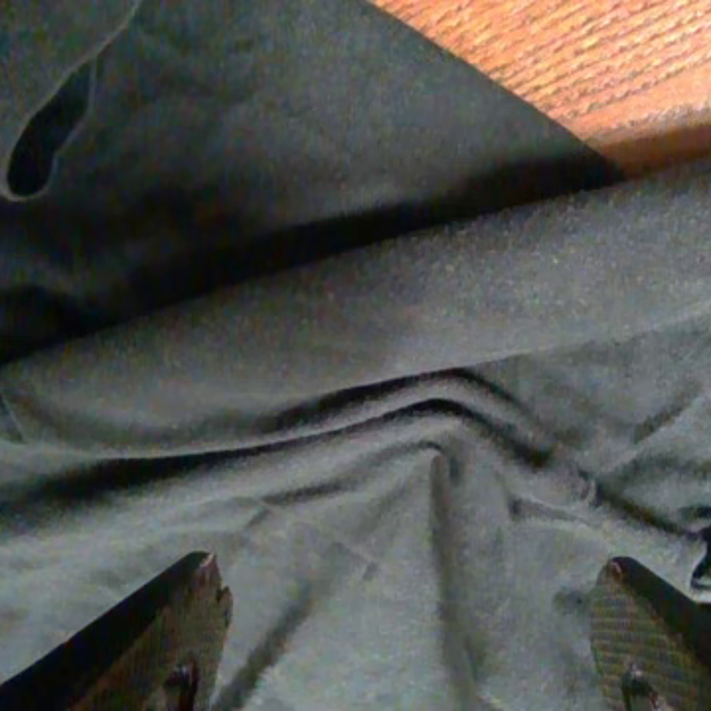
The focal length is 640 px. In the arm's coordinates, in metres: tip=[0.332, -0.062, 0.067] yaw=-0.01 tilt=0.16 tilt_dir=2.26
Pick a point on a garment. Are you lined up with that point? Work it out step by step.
Garment: pixel (222, 338)
Where the gripper would land: (439, 394)
Error right in the image ≈ -0.056 m
Error up in the image ≈ 0.015 m
Image right, in the arm's axes = (cos(yaw), sin(yaw)) = (cos(-0.01), sin(-0.01)) = (1.000, -0.010)
Image up, in the arm's axes = (-sin(yaw), cos(yaw)) = (0.010, 1.000)
Move = error right × image right + error up × image up = -0.056 × (1.000, -0.010) + 0.015 × (0.010, 1.000) = (-0.056, 0.016) m
Target = tip + move = (0.332, -0.062) + (-0.056, 0.016) = (0.276, -0.046) m
Length of the move = √((-0.056)² + 0.016²) = 0.058 m
Lined up (within 0.02 m)? 0.058 ≥ 0.02, so no
